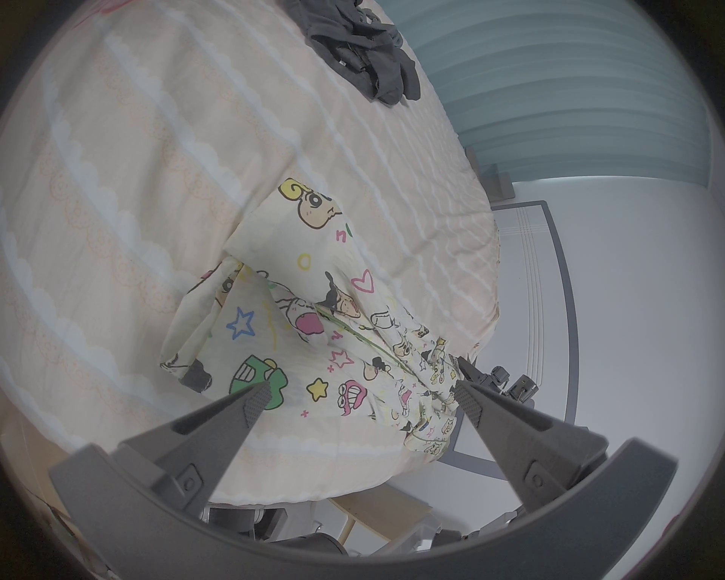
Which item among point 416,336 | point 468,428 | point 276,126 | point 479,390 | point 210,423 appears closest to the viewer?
point 210,423

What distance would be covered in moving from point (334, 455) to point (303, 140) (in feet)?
1.159

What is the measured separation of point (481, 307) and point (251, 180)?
588 mm

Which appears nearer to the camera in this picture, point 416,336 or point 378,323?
point 378,323

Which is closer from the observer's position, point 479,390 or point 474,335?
point 479,390

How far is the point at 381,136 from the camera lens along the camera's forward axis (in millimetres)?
274

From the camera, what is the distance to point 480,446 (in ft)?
1.740

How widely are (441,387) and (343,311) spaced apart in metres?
0.312

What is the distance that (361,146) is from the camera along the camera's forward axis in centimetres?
23.4

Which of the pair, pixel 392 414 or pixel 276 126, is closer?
pixel 276 126

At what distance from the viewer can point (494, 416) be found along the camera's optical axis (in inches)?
2.34

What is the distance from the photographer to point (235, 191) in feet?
0.409

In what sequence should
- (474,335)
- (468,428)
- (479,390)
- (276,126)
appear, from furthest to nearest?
(468,428) → (474,335) → (276,126) → (479,390)

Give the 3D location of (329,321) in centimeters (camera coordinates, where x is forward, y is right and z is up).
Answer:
(18.4, -3.0, -2.9)

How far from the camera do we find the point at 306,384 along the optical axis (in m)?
0.160

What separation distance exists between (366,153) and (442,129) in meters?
0.674

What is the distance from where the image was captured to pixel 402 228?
30.7 cm

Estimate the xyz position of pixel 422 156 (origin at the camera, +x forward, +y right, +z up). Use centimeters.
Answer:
(40.4, 14.7, 32.3)

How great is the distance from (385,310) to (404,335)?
0.074 metres

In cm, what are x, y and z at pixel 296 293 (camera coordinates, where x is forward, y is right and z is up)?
(13.3, -4.5, -0.2)

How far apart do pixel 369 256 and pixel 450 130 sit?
0.973 m

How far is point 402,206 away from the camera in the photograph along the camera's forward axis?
0.310m

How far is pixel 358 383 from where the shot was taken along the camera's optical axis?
7.81 inches
